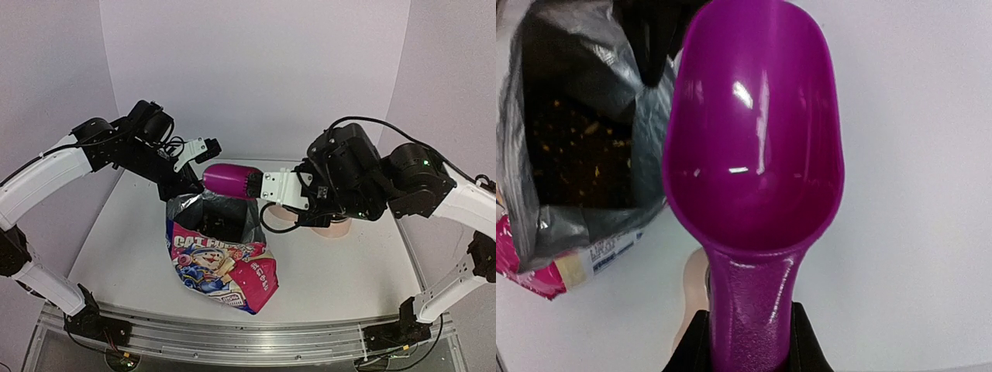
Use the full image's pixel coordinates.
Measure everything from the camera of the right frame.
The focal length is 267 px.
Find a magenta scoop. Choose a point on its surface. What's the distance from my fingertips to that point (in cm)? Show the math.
Where the fingertips would meet: pixel (736, 322), depth: about 9.3 cm
Magenta scoop: pixel (752, 155), depth: about 11.8 cm
Forward = object depth - fingertip depth = 11.8 - 9.3 = 2.5 cm
Right of the fingertips: about 0.7 cm
Down from the fingertips: about -6.6 cm
Distance = sqrt(forward^2 + right^2 + down^2) = sqrt(2.5^2 + 0.7^2 + (-6.6)^2) = 7.1 cm
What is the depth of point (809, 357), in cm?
6.2
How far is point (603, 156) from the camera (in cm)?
32.8
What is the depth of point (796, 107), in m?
0.11
